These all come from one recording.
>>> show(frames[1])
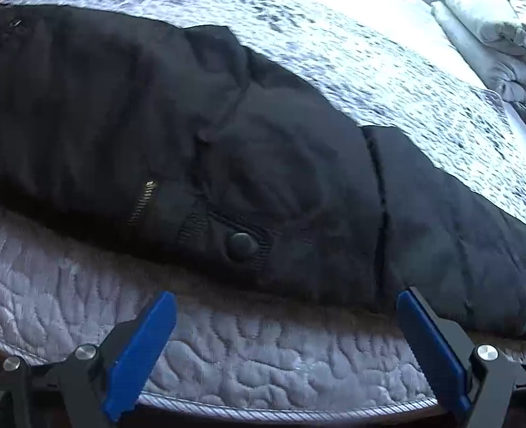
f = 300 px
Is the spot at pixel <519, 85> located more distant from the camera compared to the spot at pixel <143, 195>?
yes
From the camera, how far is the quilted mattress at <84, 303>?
It's roughly 161 millimeters from the lens.
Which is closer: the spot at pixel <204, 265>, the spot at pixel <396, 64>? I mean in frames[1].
The spot at pixel <204, 265> is in front.
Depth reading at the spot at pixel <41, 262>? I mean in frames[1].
159 millimeters from the camera.
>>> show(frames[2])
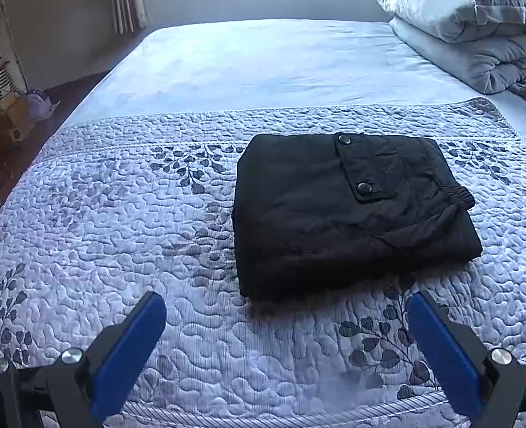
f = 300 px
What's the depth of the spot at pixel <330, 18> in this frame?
1610 millimeters, roughly.
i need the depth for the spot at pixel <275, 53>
About 936 millimeters from the camera.
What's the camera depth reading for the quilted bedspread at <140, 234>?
422 millimeters from the camera.
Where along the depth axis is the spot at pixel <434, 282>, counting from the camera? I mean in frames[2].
Approximately 337 millimeters.
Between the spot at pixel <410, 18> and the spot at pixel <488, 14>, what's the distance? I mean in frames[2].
338 millimeters
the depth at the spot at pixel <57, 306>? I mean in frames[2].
Around 336 millimeters.
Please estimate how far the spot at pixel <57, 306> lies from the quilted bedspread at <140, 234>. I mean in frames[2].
My estimate is 171 millimeters.
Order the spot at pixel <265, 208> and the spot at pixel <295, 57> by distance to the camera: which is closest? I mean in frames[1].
Going with the spot at pixel <265, 208>.
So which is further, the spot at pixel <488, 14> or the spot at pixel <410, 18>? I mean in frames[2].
I think the spot at pixel <410, 18>.
